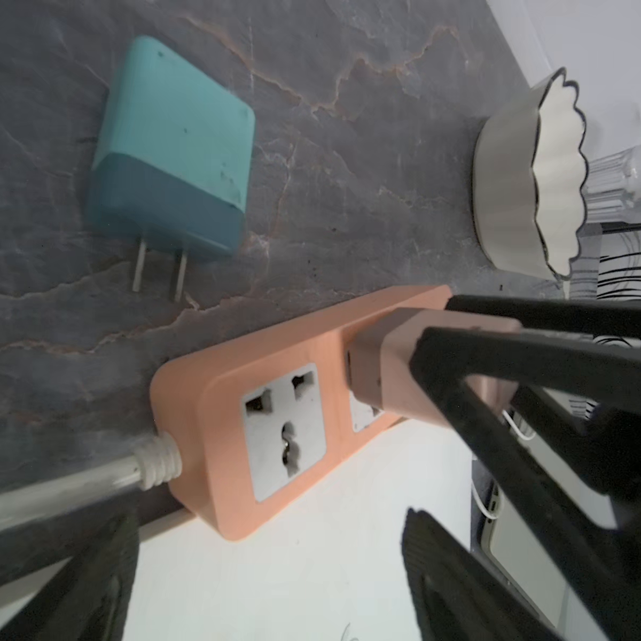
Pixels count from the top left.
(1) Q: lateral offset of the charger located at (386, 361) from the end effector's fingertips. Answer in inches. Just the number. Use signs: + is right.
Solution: 1.6
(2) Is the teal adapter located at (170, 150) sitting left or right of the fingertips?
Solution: left
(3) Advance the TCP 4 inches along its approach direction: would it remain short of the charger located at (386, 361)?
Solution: Nope.
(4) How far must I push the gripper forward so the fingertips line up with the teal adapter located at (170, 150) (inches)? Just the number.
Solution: 1.7
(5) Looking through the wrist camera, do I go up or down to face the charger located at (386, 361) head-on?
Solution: up
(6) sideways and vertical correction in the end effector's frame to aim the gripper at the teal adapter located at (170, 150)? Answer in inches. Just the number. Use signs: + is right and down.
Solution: [-1.0, -3.3]
